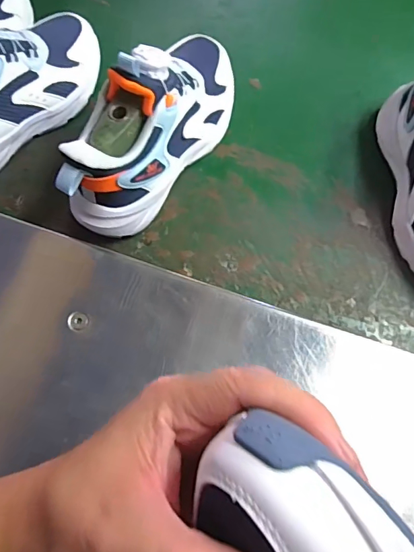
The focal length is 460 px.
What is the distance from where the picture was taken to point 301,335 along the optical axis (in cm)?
32.7

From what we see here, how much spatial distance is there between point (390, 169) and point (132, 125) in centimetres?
23.3

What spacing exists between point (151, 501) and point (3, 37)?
0.369 m

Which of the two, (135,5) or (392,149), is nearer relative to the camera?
(392,149)

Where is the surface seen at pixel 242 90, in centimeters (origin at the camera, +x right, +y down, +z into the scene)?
(3.5, -18.4, 44.4)

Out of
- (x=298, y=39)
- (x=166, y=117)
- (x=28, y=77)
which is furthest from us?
(x=298, y=39)

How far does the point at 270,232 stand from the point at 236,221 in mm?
29

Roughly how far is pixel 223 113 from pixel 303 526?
34.7cm

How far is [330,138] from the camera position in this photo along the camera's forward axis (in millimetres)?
427

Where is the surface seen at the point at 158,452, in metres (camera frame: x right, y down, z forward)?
(-0.018, 0.063, 0.171)

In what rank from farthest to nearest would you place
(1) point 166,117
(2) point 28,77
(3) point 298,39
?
1. (3) point 298,39
2. (2) point 28,77
3. (1) point 166,117

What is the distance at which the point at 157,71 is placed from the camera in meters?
0.310

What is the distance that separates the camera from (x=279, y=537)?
132 millimetres

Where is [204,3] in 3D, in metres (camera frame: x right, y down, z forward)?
(-0.002, -0.309, 0.494)

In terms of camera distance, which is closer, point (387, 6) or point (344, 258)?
point (344, 258)

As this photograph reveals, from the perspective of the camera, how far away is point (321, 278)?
0.377 metres

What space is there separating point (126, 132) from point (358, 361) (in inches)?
8.74

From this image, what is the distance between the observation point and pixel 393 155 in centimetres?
39.6

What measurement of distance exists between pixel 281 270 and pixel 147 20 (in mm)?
316

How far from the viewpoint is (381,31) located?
47.5 cm

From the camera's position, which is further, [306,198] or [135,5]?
[135,5]

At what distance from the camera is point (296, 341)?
325mm

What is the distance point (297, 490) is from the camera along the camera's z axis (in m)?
0.135
